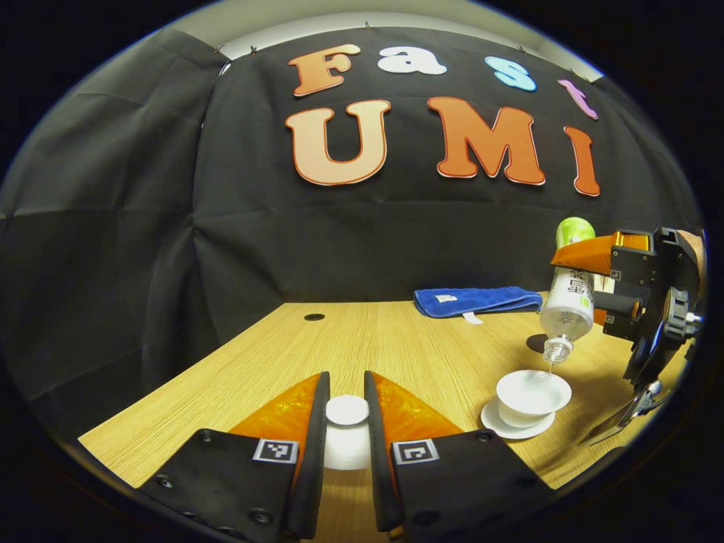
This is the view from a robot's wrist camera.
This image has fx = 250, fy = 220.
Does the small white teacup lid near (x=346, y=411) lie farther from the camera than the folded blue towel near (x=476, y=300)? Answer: no
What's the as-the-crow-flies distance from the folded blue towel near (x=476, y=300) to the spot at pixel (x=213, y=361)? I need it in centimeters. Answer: 63 centimeters
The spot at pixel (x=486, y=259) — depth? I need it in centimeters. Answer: 65 centimeters
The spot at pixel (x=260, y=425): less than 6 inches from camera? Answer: yes
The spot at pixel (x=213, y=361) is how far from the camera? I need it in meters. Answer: 0.33 meters
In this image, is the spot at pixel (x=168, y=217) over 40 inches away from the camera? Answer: no
